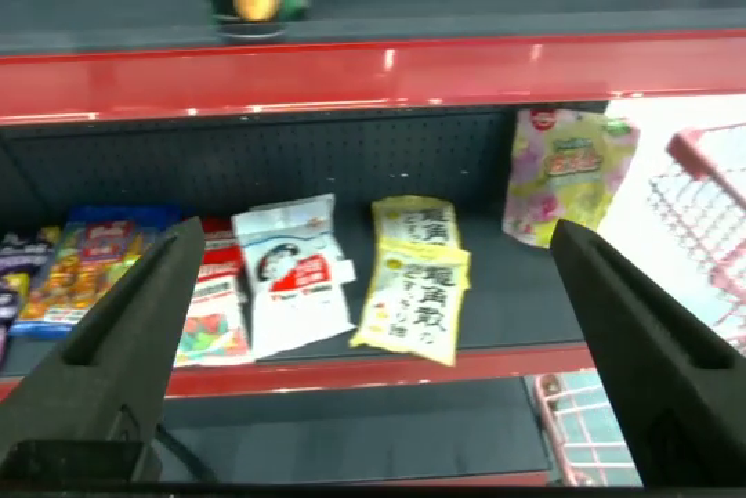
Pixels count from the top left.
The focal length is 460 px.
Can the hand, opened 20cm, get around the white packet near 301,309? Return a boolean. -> true
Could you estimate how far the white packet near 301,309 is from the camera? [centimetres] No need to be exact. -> about 62cm
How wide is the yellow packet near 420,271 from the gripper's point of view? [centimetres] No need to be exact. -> about 13cm
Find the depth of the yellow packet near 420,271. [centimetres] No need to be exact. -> about 67cm
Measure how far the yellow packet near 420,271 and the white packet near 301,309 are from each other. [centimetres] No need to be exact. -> about 18cm
